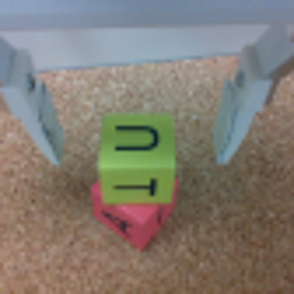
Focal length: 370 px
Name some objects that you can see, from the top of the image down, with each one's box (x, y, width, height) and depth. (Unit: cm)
1. green letter cube: [98, 116, 77, 87], 16.5 cm
2. red letter cube: [91, 178, 87, 70], 18.6 cm

